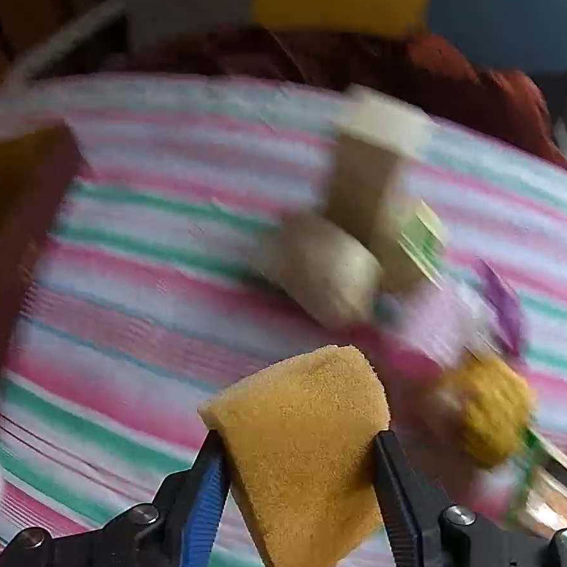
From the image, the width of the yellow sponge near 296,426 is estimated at 4 centimetres.
